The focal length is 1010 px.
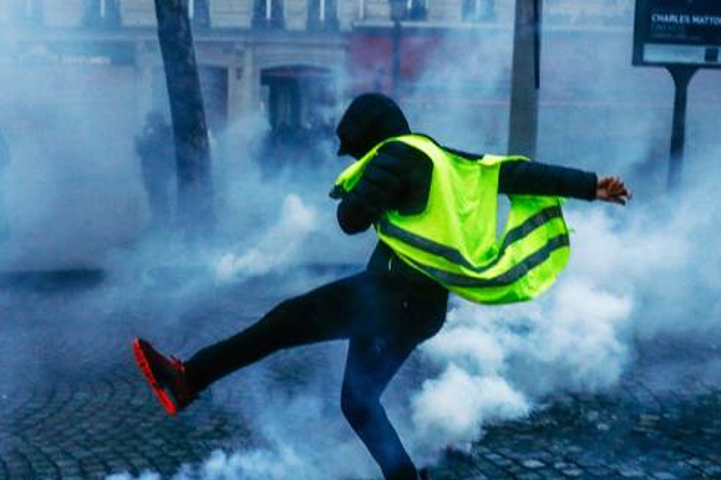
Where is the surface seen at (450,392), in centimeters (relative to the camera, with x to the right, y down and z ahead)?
(35, 61, 403)

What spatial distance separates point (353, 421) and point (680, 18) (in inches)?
270

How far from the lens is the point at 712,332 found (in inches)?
237

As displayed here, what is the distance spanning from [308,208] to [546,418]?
6.56m

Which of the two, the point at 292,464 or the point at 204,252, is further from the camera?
the point at 204,252

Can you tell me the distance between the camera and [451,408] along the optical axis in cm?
395

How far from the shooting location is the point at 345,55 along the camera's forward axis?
2035cm

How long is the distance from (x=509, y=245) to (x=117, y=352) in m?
3.01

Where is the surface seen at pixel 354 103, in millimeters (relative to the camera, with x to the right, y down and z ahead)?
(-21, -429, 3197)

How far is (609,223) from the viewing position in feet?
21.9

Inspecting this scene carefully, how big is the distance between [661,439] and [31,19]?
16.3 metres

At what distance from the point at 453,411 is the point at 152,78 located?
17.4 metres

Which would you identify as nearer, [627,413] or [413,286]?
[413,286]

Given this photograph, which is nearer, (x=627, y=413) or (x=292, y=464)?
(x=292, y=464)

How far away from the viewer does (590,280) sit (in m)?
5.96

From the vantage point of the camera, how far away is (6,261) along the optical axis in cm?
883

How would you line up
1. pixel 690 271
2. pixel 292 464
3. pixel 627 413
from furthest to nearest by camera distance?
pixel 690 271 → pixel 627 413 → pixel 292 464

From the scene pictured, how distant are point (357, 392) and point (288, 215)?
6685 millimetres

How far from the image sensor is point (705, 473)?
142 inches

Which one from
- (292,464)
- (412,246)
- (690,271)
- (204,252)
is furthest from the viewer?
(204,252)

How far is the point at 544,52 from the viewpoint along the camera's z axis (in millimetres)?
17100

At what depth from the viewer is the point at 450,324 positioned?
523 cm

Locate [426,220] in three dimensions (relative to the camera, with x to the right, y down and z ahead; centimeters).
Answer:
(19, -6, 303)
